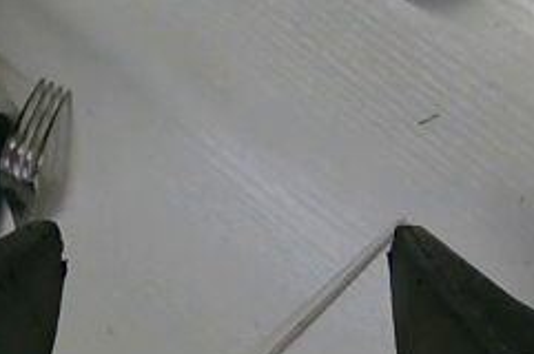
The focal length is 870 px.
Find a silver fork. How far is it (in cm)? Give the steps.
Pixel: (27, 147)
Edge pixels: (11, 209), (48, 83)
Size in the image = √((48 - 11)² + (209 - 83)²) = 131 px
Actual size ≈ 5.6 cm
Distance = focal length · actual size / size in the image = 870 · 5.6 / 131 = 37.2 cm
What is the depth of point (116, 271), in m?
0.340
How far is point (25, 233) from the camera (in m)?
0.136
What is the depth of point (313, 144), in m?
0.284
